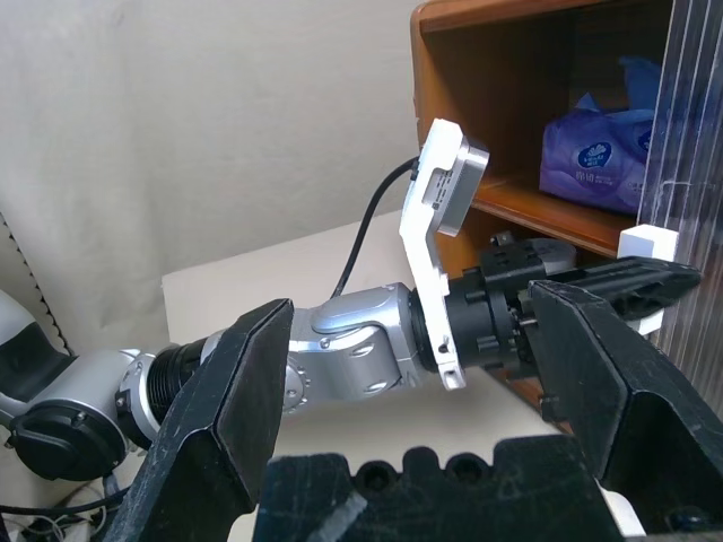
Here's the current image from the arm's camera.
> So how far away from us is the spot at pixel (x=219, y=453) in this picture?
approximately 2.7 in
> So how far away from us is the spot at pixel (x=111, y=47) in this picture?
approximately 23.6 in
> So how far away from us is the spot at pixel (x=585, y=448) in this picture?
approximately 3.2 in
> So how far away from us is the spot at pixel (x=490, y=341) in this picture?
approximately 7.7 in
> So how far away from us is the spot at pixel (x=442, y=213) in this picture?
approximately 7.4 in
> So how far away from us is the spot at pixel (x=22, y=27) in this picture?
approximately 21.5 in
